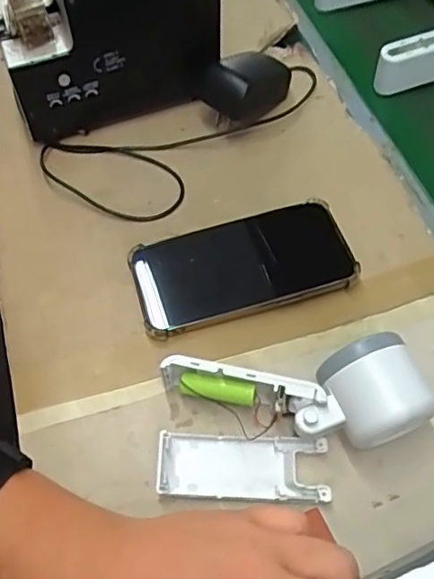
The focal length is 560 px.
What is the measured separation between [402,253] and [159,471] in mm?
246

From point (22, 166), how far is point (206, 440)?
0.981 feet

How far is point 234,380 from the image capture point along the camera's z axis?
13.86 inches

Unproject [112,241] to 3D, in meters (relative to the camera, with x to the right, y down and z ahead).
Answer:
(-0.085, -0.039, 0.449)

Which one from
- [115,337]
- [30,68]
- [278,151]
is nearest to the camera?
[115,337]

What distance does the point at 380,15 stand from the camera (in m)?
0.656

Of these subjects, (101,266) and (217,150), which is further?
(217,150)

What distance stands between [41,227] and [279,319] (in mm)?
214

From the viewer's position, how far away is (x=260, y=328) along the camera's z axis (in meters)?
0.406

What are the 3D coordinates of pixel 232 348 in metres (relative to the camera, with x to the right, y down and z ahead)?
(0.010, 0.042, 0.400)

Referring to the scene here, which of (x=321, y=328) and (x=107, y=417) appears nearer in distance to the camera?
(x=107, y=417)

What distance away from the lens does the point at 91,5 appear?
427 mm

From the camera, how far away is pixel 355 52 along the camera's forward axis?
67.1 centimetres

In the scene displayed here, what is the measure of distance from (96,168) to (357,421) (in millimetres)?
312

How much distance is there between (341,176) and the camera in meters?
0.468

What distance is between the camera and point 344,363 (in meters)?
0.342

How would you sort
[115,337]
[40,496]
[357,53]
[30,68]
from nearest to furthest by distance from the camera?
[40,496] → [115,337] → [30,68] → [357,53]

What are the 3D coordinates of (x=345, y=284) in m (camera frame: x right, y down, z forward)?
(0.094, -0.004, 0.420)

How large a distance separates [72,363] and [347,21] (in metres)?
0.506

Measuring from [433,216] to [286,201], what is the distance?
120mm

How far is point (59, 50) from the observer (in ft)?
1.479

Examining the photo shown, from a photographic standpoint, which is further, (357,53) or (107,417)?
(357,53)

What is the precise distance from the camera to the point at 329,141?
491mm
